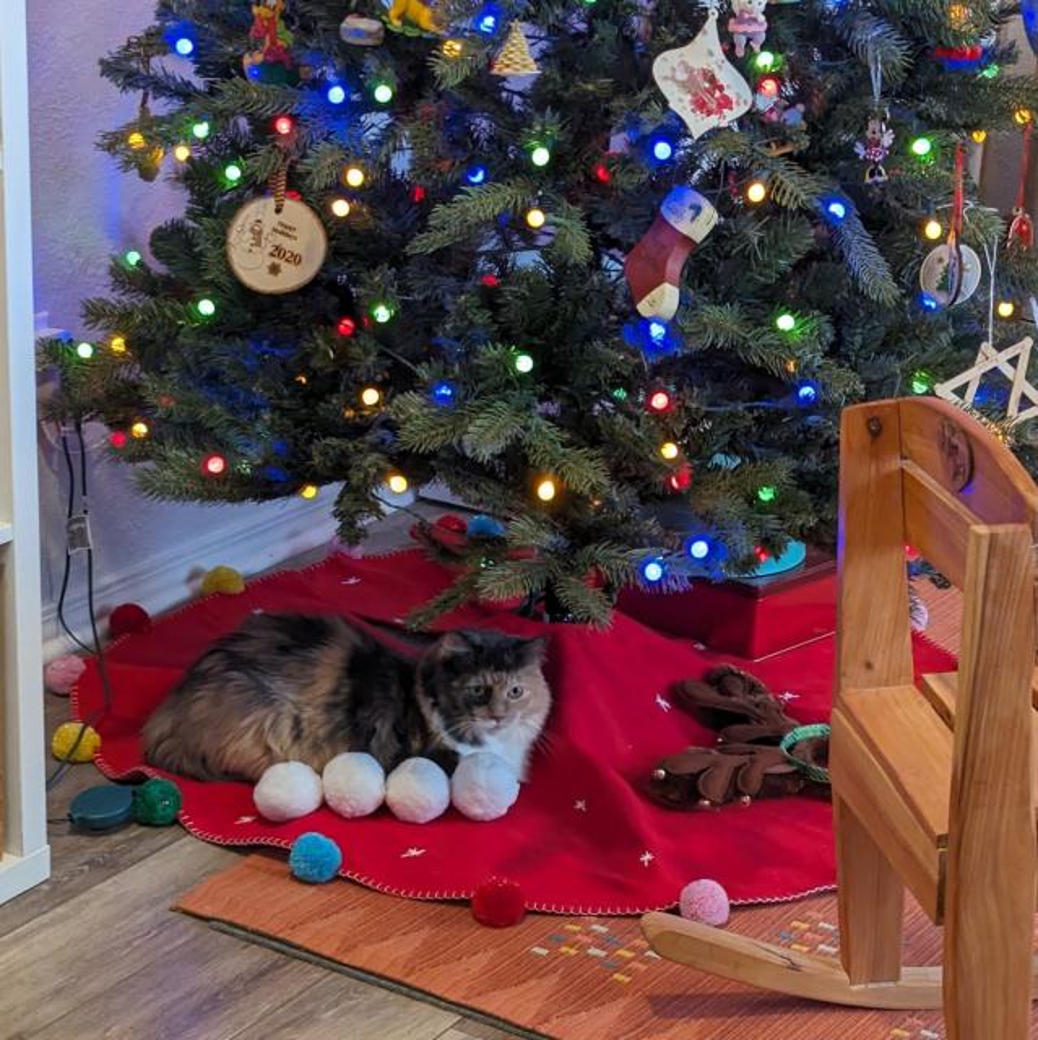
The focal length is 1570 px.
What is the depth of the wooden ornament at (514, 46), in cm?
199.3
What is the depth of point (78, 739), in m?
2.29
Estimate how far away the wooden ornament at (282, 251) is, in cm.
222.1
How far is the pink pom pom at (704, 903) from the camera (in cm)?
191.4
